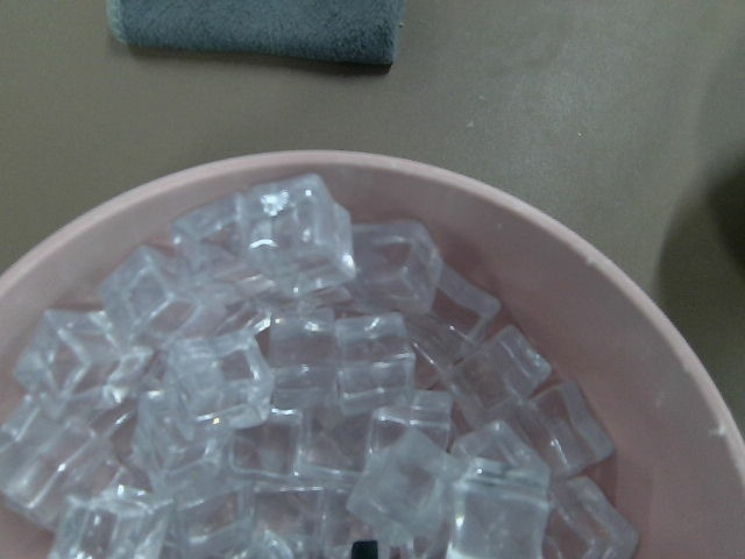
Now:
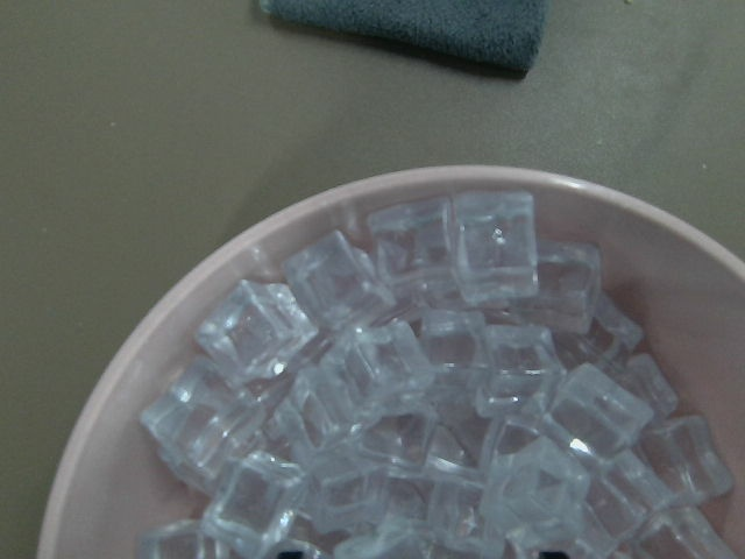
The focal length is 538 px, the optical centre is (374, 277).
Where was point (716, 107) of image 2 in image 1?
[587, 74]
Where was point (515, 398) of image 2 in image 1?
[381, 391]
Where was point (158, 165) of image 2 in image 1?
[29, 207]
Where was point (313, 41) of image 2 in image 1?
[174, 63]
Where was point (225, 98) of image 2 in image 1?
[90, 131]
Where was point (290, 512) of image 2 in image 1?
[150, 545]
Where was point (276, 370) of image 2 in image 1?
[116, 397]
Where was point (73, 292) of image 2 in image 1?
out of view
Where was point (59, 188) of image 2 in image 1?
out of view
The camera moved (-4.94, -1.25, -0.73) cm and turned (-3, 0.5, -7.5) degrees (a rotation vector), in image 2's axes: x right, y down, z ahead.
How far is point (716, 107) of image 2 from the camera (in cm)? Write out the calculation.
In image 1: (587, 74)
Lens distortion: small
With the camera's turn undone = (587, 74) rotated by (3, -0.5, 7.5) degrees = (613, 72)
Shift in x = 613 - 716 = -103 px
Pixels from centre = 613 - 374 = 239 px
Depth = (focal length · move right - pixels from centre · move ahead) / shift = (538 · (-4.94) - 239 · (-0.73)) / (-103) = (-2657.72 - (-174.47)) / (-103) = -2483.25 / (-103) = 24.1 cm
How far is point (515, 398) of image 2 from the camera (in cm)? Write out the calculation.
In image 1: (381, 391)
Lens distortion: small
With the camera's turn undone = (381, 391) rotated by (3, -0.5, 7.5) degrees = (363, 362)
Shift in x = 363 - 515 = -152 px
Pixels from centre = 363 - 374 = -11 px
Depth = (focal length · move right - pixels from centre · move ahead) / shift = (538 · (-4.94) - (-11) · (-0.73)) / (-152) = (-2657.72 - 8.03) / (-152) = -2665.75 / (-152) = 17.5 cm
